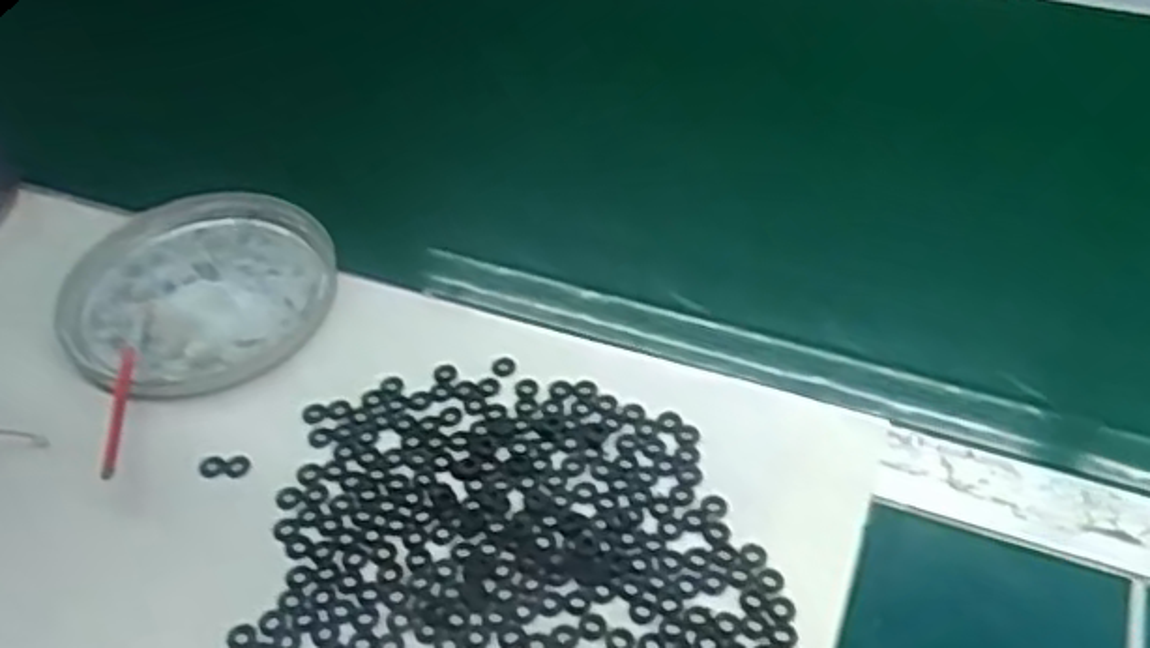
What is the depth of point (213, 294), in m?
0.505
